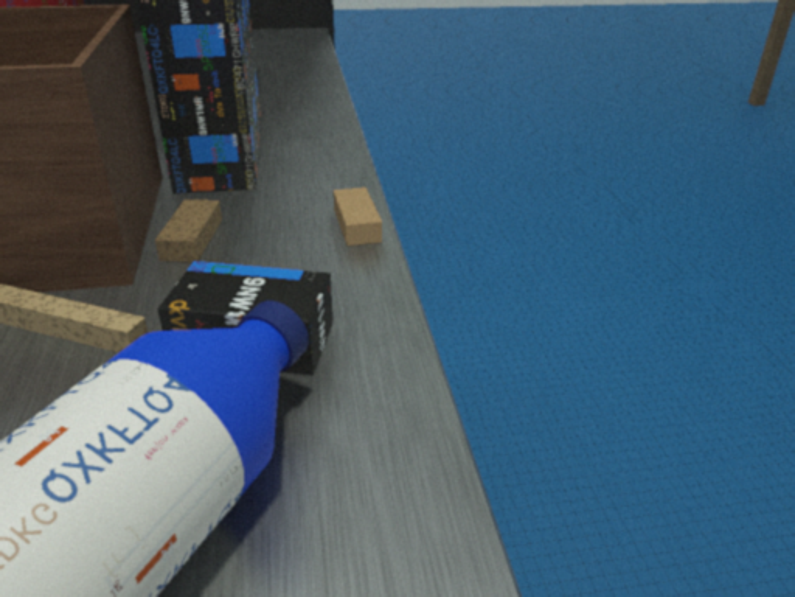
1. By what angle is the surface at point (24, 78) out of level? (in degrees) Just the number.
90
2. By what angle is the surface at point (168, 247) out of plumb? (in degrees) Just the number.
2
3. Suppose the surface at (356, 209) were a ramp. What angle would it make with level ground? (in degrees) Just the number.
0
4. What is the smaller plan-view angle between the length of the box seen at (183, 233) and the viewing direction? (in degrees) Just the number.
3
